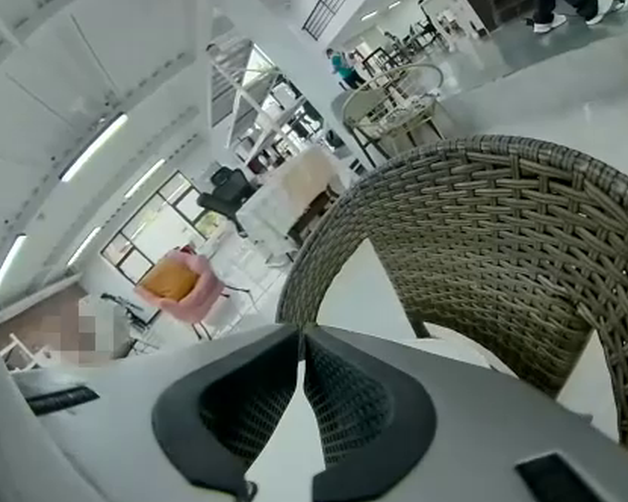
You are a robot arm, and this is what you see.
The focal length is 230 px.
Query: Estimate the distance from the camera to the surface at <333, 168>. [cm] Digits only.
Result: 122.4
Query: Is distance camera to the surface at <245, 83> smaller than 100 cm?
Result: nope
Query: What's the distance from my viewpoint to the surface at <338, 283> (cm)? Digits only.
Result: 38.5
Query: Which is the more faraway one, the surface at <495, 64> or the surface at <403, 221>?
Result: surface at <495, 64>
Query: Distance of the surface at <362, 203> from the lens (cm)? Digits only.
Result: 27.7
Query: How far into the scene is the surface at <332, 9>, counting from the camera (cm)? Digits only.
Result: 444.1
